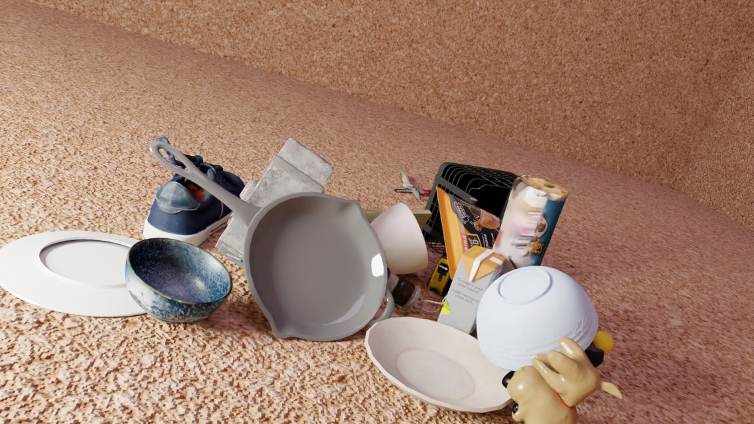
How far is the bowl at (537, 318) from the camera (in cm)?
74.9
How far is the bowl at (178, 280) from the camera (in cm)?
66.9
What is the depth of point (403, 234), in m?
0.942
